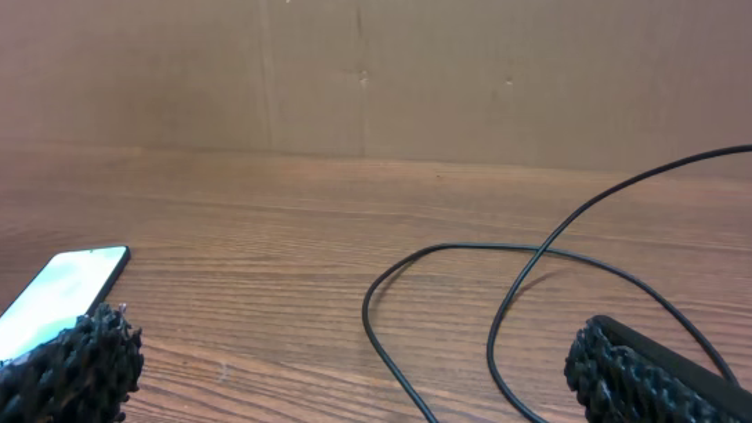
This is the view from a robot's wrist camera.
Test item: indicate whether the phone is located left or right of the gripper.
left
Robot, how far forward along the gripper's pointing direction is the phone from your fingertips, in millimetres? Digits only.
248
